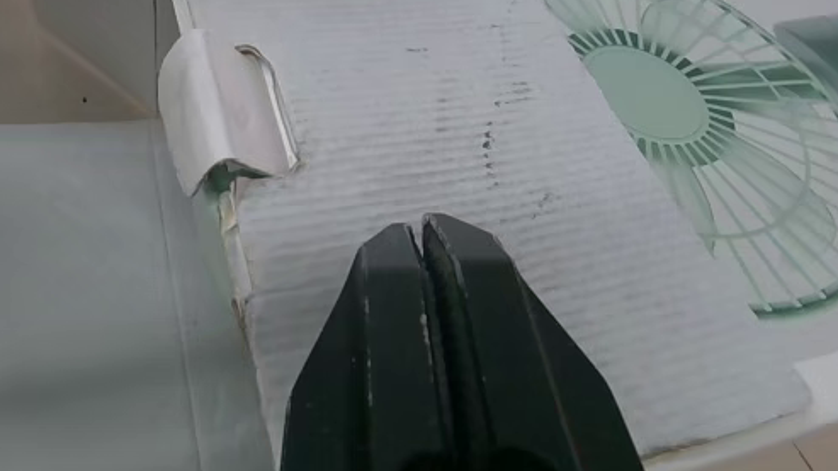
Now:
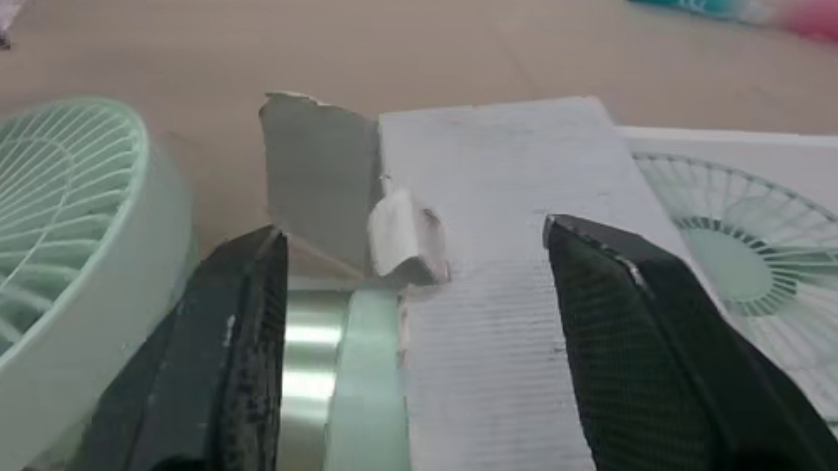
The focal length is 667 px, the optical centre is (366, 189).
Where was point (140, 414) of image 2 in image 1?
on the gripper
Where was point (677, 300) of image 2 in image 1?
on the gripper
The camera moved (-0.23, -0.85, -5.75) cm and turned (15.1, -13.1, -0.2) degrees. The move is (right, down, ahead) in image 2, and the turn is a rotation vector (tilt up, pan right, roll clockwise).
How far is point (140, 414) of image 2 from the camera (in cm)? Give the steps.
Match in image 1: it moves with the camera, so can't triangulate
Depth: about 6.2 cm
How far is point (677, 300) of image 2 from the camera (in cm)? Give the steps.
Match in image 1: it moves with the camera, so can't triangulate
Depth: about 7.1 cm
